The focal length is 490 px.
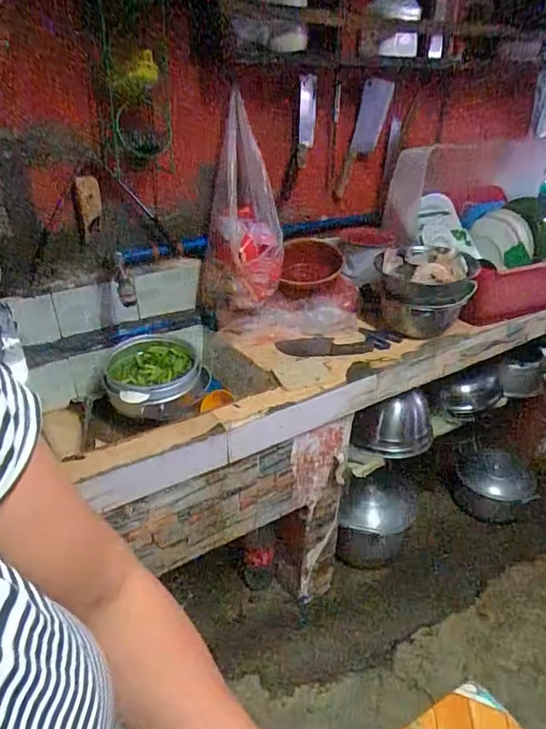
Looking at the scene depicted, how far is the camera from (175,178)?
1.20m

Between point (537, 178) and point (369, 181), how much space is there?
858 millimetres

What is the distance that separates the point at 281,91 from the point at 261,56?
3.63 inches

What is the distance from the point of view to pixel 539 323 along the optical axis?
1557 mm

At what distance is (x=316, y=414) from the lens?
112.0cm

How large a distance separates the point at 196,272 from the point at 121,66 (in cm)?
48.6

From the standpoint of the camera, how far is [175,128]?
1121 mm

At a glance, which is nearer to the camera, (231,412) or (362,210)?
(231,412)

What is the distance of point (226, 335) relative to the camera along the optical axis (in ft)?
4.36

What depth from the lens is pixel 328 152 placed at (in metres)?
1.46

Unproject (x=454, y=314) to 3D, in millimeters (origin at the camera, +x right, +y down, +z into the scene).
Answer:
(480, -132, 1301)

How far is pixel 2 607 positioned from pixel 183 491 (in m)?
0.82

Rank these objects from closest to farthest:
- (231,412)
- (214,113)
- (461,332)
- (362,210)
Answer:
(231,412), (214,113), (461,332), (362,210)

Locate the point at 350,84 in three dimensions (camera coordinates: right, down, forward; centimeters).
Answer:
(24.1, -86.7, 152.6)

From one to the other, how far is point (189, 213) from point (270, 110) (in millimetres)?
337

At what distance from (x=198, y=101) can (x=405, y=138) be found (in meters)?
0.84

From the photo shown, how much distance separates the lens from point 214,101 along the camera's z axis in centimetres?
116.0

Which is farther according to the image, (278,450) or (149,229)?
(149,229)

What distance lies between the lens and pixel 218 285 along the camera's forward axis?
1.29 meters

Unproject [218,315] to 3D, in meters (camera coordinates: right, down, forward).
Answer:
(-0.146, -0.132, 1.319)

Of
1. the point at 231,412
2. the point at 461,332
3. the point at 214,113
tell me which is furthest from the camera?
the point at 461,332

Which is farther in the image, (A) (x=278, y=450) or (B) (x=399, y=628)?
(B) (x=399, y=628)

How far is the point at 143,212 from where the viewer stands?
121.5cm
